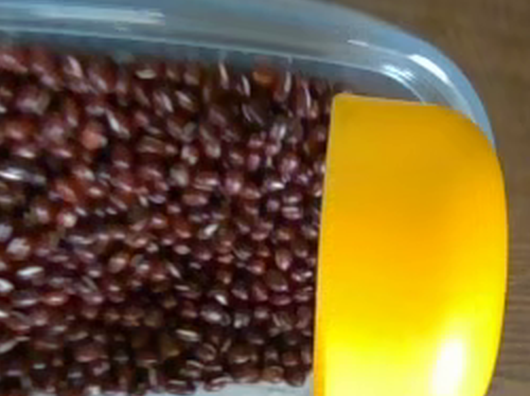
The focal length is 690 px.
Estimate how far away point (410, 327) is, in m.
0.101
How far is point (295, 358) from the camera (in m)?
0.208
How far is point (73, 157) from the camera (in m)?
0.167
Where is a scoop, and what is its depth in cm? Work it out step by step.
Location: (412, 263)
Opposite edges: (316, 299), (500, 307)
Apparent size = sqrt((500 - 316)**2 + (307 - 299)**2) = 184 px
Actual size ~ 2.8 cm
Distance from the camera = focal length * actual size / apparent size = 690 * 2.8 / 184 = 10.5 cm
